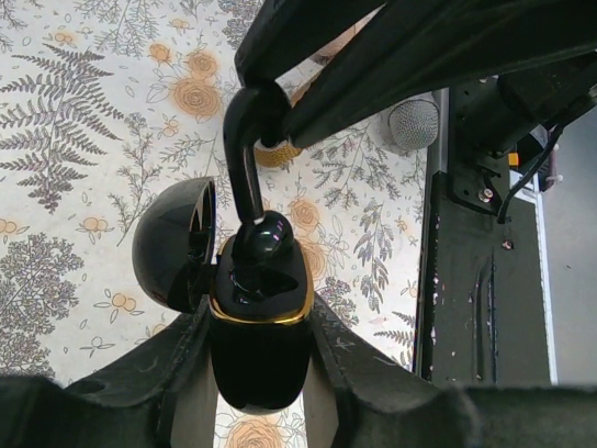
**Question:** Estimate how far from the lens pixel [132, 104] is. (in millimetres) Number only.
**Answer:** 389

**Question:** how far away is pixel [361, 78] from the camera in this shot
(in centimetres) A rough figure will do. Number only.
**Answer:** 9

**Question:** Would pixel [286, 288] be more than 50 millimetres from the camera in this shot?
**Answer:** Yes

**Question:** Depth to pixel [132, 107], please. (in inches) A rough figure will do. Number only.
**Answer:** 15

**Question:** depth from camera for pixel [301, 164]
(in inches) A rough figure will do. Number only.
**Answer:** 17

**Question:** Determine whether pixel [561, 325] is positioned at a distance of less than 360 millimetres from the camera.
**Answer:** No

